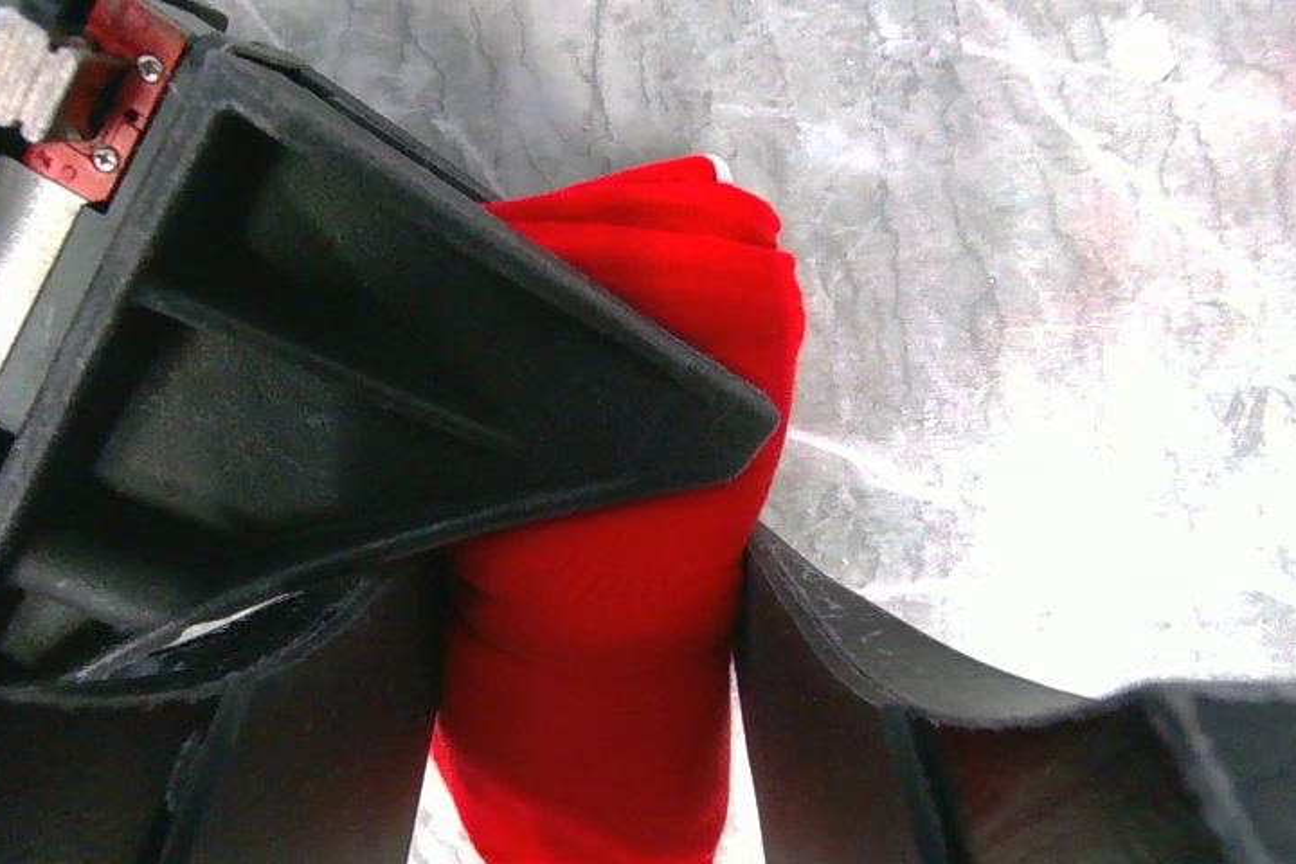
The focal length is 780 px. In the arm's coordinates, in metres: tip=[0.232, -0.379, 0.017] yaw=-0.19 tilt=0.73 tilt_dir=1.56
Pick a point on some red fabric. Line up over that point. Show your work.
Red fabric: at (580, 733)
Where the gripper would land: (592, 528)
Gap right in the picture ≈ 0.005 m
Gap up in the picture ≈ -0.026 m
Picture right, in the arm's axes = (cos(yaw), sin(yaw)) = (cos(-0.19), sin(-0.19)) = (0.982, -0.189)
Picture up, in the arm's axes = (-sin(yaw), cos(yaw)) = (0.189, 0.982)
Move = gap right × picture right + gap up × picture up = 0.005 × (0.982, -0.189) + (-0.026) × (0.189, 0.982) = (0.000, -0.026) m
Goal = tip + move = (0.232, -0.379) + (0.000, -0.026) = (0.232, -0.405) m
Length of the move = √(0.000² + (-0.026)²) = 0.026 m
Lined up before the move (within 0.02 m)? 0.026 ≥ 0.02, so no
